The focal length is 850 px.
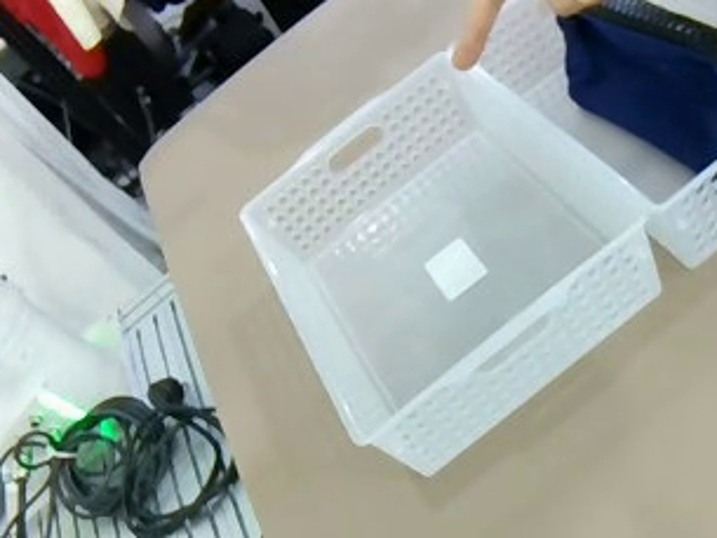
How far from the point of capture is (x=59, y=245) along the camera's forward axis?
2034mm

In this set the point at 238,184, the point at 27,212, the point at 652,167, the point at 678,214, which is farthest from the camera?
the point at 27,212

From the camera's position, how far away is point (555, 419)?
1.639ft

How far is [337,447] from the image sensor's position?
58.5 cm

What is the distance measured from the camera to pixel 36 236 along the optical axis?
199.6 centimetres

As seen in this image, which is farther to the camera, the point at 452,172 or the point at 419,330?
the point at 452,172

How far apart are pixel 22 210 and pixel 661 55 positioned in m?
1.739

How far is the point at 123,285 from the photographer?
216.1cm

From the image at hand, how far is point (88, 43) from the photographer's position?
1675 mm

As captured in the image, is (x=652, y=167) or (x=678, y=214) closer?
(x=678, y=214)

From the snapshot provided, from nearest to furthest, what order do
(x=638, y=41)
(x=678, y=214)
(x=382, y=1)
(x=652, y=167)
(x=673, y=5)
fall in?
1. (x=678, y=214)
2. (x=638, y=41)
3. (x=652, y=167)
4. (x=673, y=5)
5. (x=382, y=1)

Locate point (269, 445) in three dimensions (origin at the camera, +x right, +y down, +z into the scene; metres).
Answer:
(-0.068, 0.129, 0.624)

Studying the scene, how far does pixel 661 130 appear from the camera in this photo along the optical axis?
1.870 ft

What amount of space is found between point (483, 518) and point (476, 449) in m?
0.048

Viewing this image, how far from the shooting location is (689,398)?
0.456 metres

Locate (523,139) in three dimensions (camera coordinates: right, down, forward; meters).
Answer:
(0.120, -0.097, 0.624)

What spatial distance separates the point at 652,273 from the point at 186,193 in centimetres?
58.1

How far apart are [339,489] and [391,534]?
0.059 meters

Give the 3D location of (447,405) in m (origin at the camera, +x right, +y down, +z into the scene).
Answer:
(0.051, 0.078, 0.484)

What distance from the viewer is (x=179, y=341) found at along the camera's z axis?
1.011m

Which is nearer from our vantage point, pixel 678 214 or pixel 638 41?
pixel 678 214

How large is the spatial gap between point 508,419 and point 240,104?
60.9cm

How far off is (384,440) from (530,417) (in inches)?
3.81
